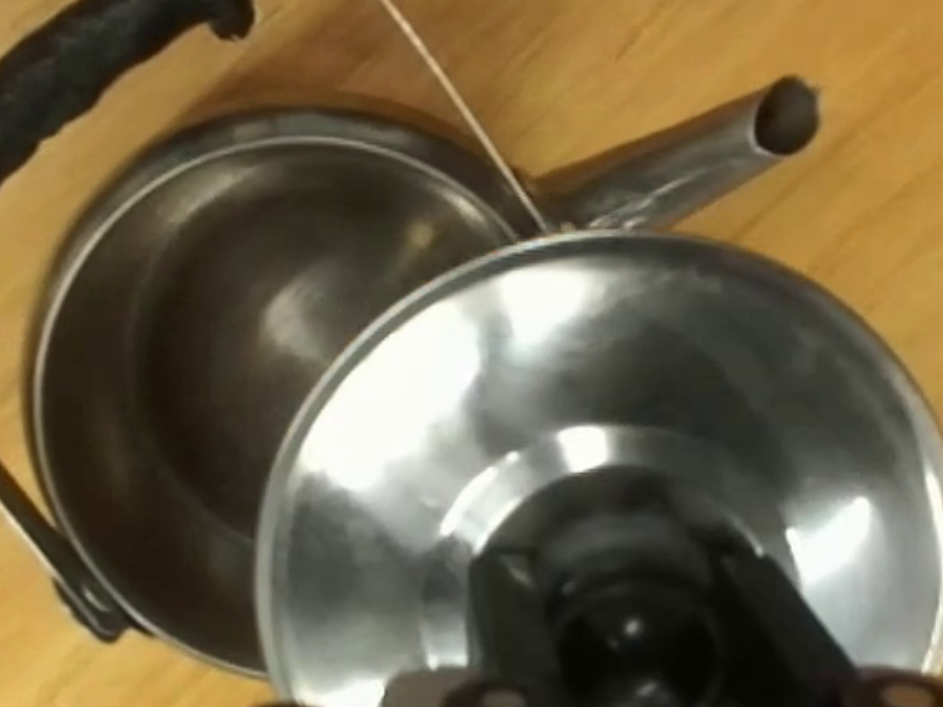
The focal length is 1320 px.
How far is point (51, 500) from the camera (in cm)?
23.4
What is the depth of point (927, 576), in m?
0.177
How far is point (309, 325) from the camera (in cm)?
29.9
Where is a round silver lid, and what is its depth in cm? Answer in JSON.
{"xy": [639, 358], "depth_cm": 17.2}
